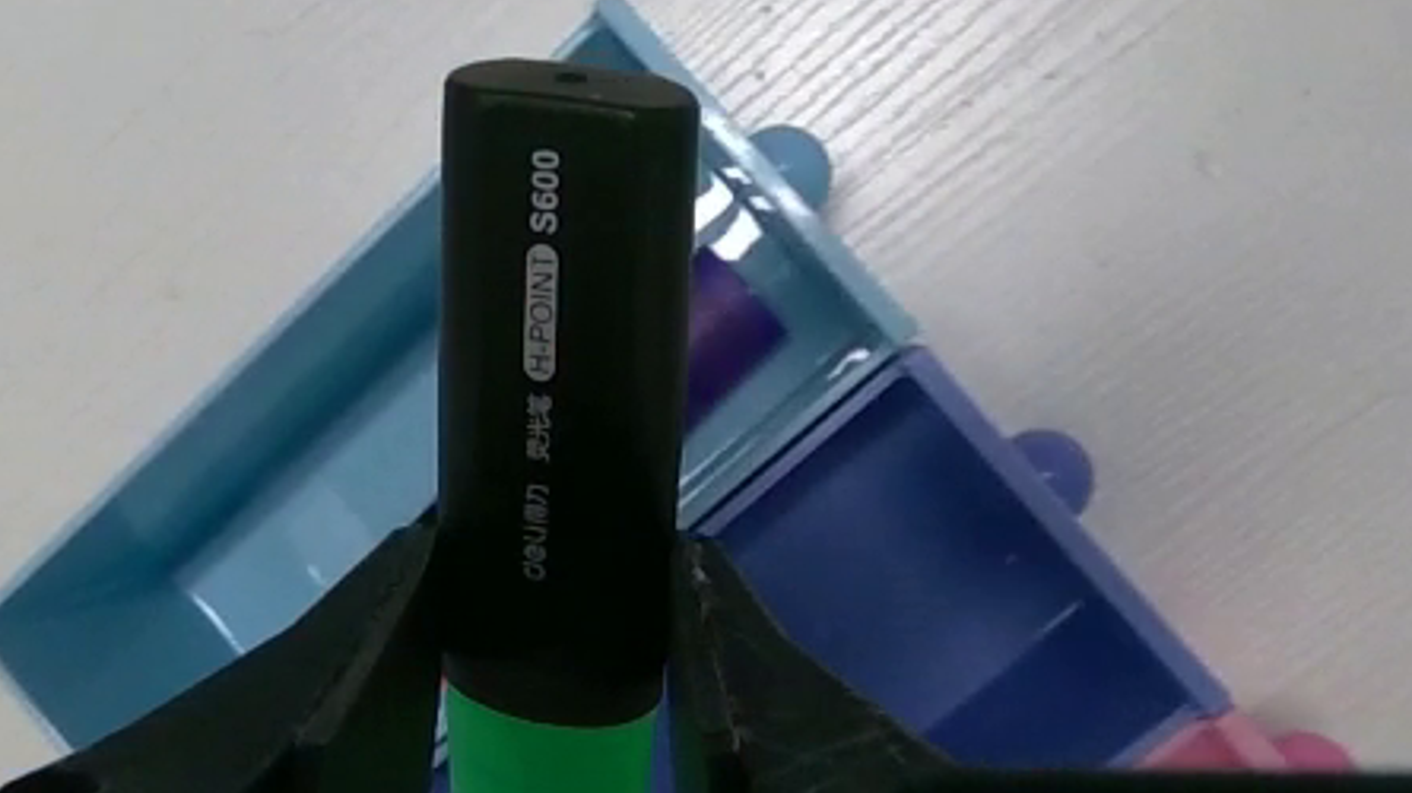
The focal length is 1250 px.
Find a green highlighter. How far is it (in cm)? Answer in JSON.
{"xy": [566, 160], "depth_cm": 11.3}
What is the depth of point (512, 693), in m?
0.141
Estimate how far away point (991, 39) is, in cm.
26.2
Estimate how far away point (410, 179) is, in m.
0.286
